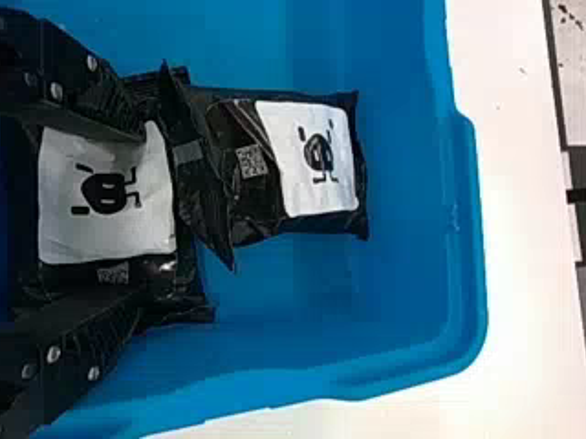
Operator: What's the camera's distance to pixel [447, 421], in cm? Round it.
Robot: I'd estimate 26 centimetres.
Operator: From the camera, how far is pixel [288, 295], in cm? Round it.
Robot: About 23 centimetres.
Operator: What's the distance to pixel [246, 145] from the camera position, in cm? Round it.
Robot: 19 centimetres.
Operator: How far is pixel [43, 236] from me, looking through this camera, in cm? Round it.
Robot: The camera is 16 centimetres from pixel [43, 236].
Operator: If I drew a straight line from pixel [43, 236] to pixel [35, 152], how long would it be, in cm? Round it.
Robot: About 3 centimetres.
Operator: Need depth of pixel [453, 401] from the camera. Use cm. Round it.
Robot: 27 centimetres or so.
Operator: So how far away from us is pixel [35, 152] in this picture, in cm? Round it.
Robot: About 16 centimetres.
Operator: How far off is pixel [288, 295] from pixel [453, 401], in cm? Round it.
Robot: Around 14 centimetres.
